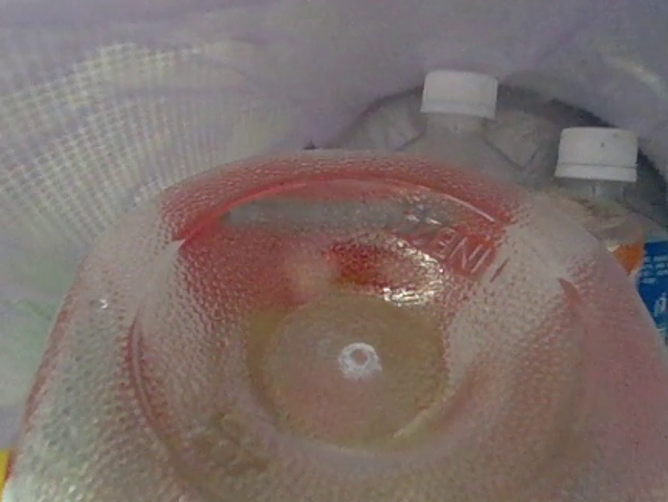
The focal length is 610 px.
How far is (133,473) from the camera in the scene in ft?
0.203

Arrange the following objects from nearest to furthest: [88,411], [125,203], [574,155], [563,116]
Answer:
1. [88,411]
2. [125,203]
3. [574,155]
4. [563,116]

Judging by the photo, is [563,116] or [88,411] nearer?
[88,411]

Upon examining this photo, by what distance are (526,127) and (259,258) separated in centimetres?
23.6

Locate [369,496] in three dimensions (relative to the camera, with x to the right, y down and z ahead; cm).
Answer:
(0.4, 2.5, 6.3)

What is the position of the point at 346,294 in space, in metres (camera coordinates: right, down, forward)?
(0.002, 0.006, 0.086)

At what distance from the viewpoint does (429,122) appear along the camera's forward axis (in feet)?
0.820

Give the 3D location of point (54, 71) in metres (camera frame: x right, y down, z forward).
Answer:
(-0.055, -0.035, 0.116)

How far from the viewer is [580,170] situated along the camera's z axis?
0.245 m

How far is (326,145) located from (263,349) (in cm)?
21.5

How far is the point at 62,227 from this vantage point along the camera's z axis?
0.156 metres

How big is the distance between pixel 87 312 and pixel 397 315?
40mm

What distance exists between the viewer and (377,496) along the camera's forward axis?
0.208 ft

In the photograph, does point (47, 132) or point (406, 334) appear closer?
point (406, 334)

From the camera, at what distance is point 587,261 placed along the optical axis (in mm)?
83

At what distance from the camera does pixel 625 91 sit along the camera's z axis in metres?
0.186

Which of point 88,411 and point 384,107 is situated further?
point 384,107

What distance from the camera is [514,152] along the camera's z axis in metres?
0.289

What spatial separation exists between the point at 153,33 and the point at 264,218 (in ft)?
0.203

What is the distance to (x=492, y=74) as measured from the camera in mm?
232

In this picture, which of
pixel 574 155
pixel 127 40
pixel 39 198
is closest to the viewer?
pixel 127 40

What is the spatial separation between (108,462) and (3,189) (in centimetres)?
9.2

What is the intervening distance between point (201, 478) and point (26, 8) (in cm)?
7.6
